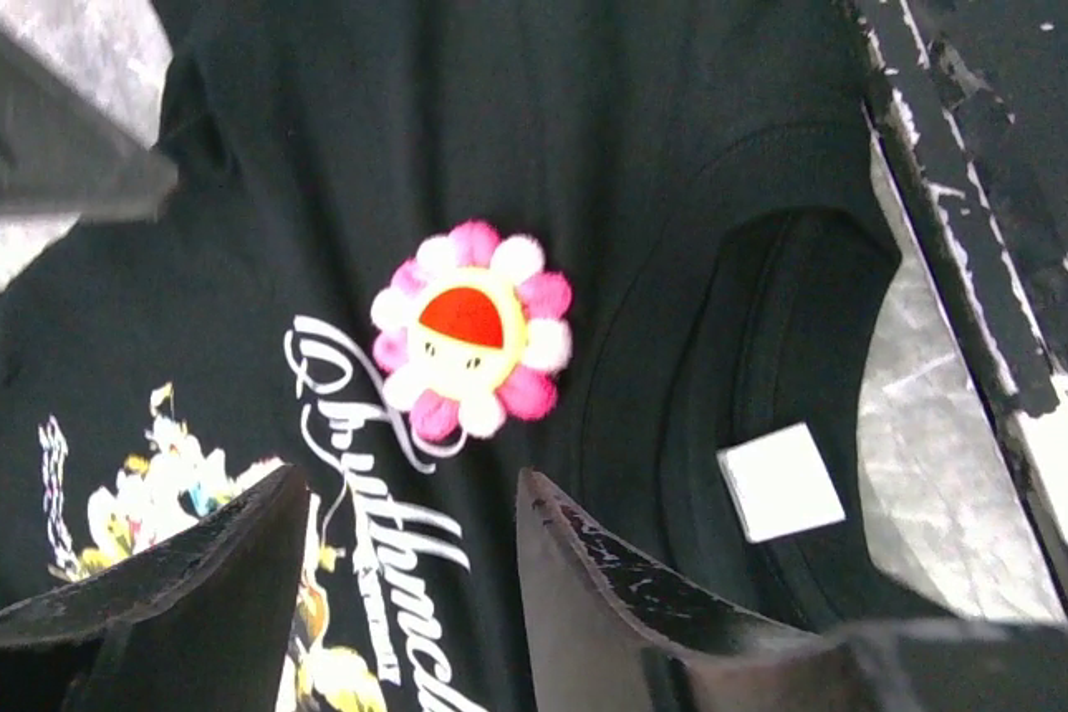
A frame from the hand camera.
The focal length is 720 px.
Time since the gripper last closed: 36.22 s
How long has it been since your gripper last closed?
It has been 36.22 s since my gripper last closed.

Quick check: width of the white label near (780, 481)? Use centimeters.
About 2.5 centimetres

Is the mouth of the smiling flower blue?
No, the flower's mouth is red.

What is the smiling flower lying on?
It is lying on a dark piece of clothing with printed lettering and a floral design.

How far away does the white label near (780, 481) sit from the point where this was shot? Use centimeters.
About 19.2 centimetres

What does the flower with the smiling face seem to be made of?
Soft plush fabric

